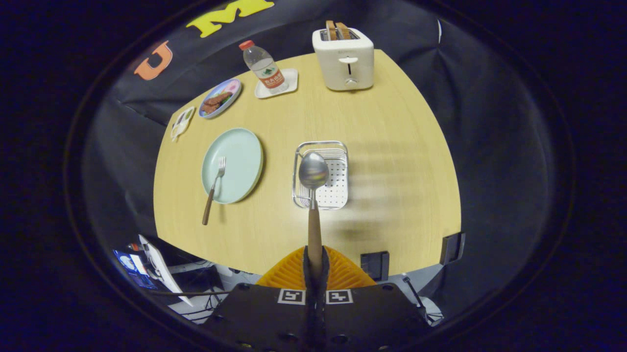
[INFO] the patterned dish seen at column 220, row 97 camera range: 41 centimeters.
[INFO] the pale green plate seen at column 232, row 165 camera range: 36 centimeters.
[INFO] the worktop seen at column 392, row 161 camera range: 28 centimeters.
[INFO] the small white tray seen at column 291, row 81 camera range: 38 centimeters.
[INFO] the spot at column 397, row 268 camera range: 23 centimeters.
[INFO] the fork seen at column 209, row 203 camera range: 30 centimeters.
